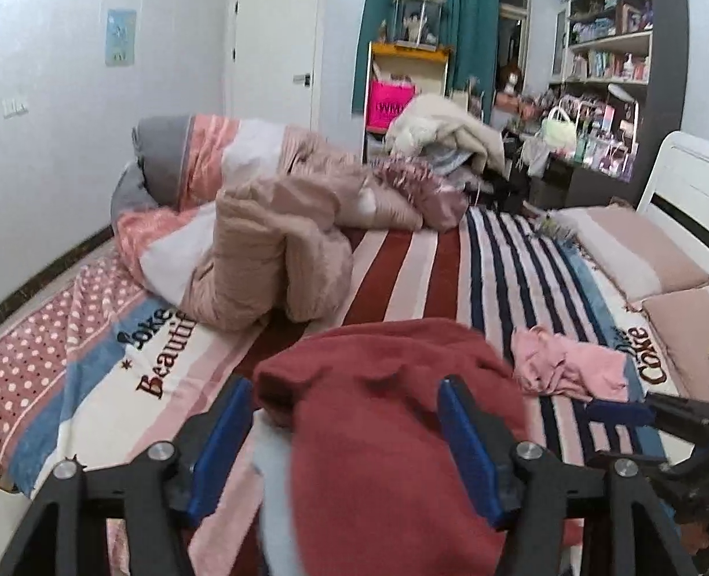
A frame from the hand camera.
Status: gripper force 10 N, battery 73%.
> Which is nearest the camera out of the spot at (x=91, y=245) and the small pink garment located at (x=567, y=366)?
small pink garment located at (x=567, y=366)
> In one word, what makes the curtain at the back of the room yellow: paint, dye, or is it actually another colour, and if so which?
Teal
> Which is closer to where the photo was taken from, the spot at (x=481, y=142) or the bundled pink quilt located at (x=272, y=256)?
bundled pink quilt located at (x=272, y=256)
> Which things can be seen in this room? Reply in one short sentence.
There is a bed with pillows, a bundled quilt, a red cloth, a small pink cloth, shelves, a door, a curtain and robot grippers.
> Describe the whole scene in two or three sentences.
Robot grippers with blue pads are positioned over a bed in a cluttered bedroom, with a red cloth in front of them. A bundled quilt and other fabrics lie on the patterned bedding, and pillows rest by the white headboard. In the background are a white door, a curtain and shelves full of items.
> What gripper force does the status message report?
10 N
> Need depth of the spot at (x=415, y=111) from the camera. (Unit: centimeters) Leave out the unit.
176.8
